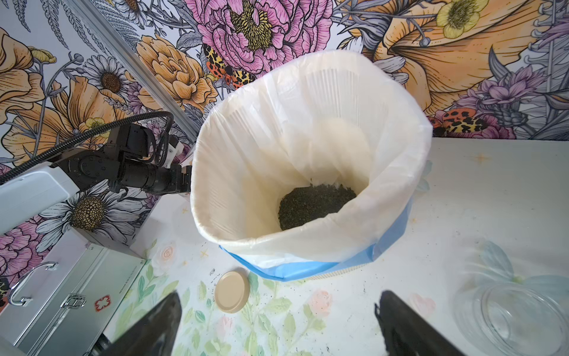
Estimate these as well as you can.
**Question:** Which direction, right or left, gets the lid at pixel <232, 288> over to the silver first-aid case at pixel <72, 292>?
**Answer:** left

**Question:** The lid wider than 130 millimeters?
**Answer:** no

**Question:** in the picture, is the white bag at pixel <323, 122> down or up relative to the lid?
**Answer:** up

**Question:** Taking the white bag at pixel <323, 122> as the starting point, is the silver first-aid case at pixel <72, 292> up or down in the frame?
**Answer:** down

